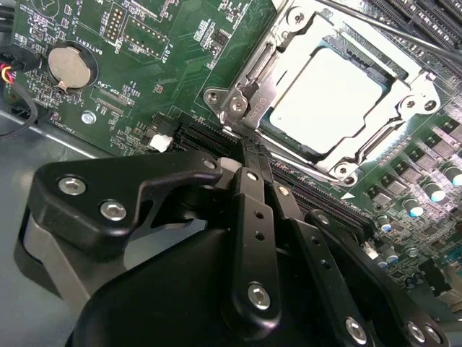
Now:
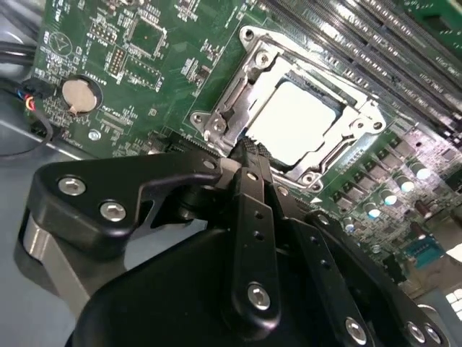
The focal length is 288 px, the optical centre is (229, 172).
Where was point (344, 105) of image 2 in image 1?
[393, 78]
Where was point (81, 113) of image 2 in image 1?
[72, 89]
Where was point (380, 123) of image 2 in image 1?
[433, 102]
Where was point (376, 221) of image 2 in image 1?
[416, 220]
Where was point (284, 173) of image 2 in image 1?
[314, 163]
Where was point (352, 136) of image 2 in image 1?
[399, 118]
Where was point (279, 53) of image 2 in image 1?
[316, 11]
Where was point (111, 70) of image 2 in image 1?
[108, 35]
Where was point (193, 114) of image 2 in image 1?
[206, 91]
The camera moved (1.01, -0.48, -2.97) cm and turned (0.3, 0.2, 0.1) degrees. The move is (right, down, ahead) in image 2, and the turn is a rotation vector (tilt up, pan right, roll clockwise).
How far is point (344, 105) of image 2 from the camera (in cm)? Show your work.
In image 1: (393, 78)
Lens distortion: small
Without the rotation = (393, 78) rotated by (-0.3, -0.2, -0.1) degrees = (391, 80)
Shift in x = 391 - 344 = 47 px
Pixels from centre = 391 - 229 = 162 px
Depth = (focal length * move right - pixels from centre * move ahead) / shift = (288 * 1.01 - 162 * (-2.97)) / 47 = (290.88 - (-481.14)) / 47 = 772.02 / 47 = 16.4 cm
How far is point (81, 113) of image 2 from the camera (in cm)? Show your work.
In image 1: (72, 89)
Lens distortion: small
Without the rotation = (72, 89) rotated by (-0.3, -0.2, -0.1) degrees = (71, 91)
Shift in y = 91 - 113 = -22 px
Pixels from centre = 91 - 172 = -81 px
Depth = (focal length * move down - pixels from centre * move ahead) / shift = (288 * (-0.48) - (-81) * (-2.97)) / (-22) = (-138.24 - 240.57) / (-22) = -378.81 / (-22) = 17.2 cm
